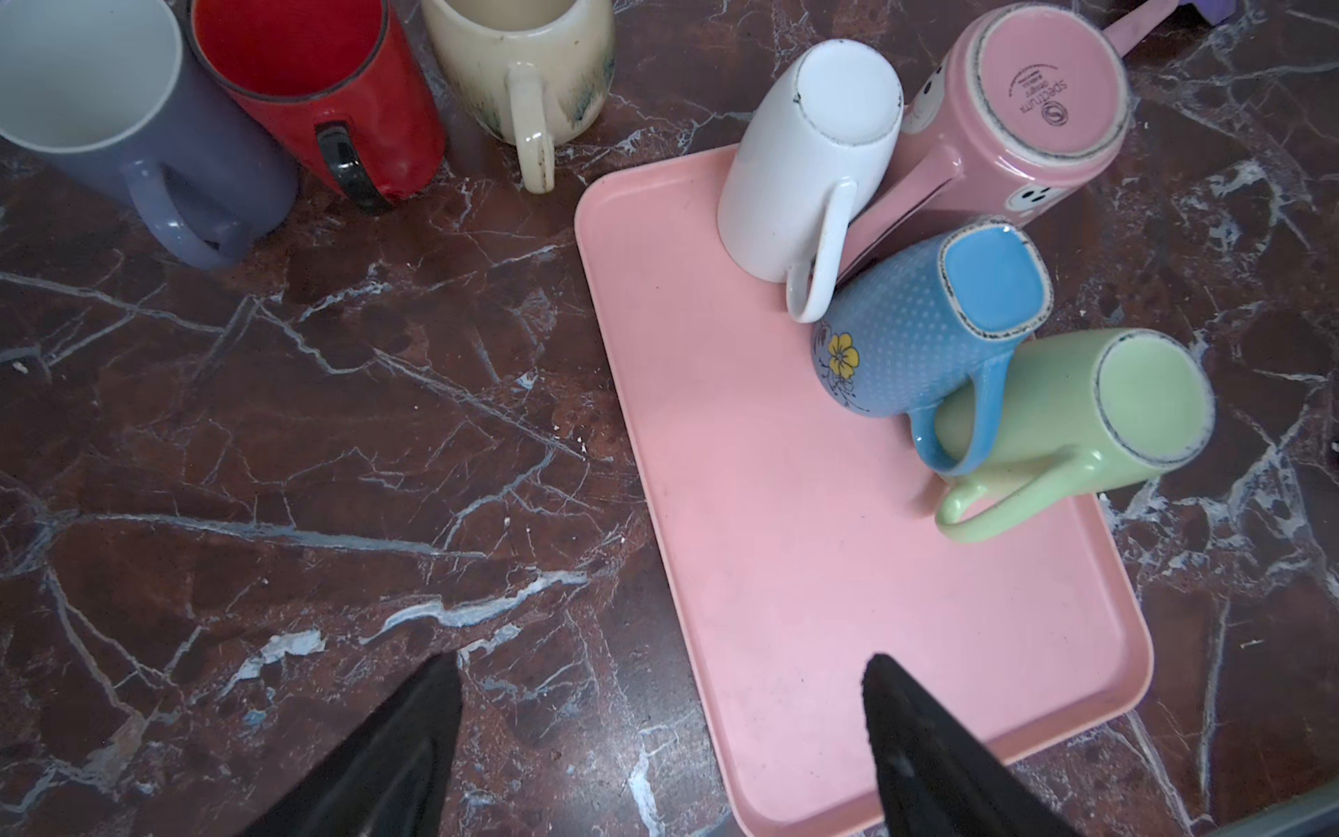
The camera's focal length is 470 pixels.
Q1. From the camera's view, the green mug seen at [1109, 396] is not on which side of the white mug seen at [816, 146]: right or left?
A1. Left

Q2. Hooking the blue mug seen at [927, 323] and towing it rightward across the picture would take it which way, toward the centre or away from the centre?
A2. Away from the centre

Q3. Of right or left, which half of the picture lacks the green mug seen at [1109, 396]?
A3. Left

